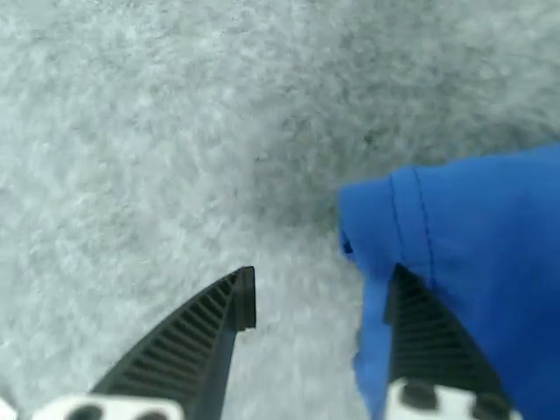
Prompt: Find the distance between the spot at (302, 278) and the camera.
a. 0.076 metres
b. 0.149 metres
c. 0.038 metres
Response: b

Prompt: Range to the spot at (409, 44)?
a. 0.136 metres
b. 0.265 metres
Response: a

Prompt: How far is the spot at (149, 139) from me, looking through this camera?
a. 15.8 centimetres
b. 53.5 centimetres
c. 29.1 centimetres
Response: a

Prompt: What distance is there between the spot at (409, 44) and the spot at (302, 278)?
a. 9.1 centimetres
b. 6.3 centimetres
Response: a

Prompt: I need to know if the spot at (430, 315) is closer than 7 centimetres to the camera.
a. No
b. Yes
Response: a

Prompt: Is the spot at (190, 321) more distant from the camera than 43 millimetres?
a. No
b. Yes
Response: b

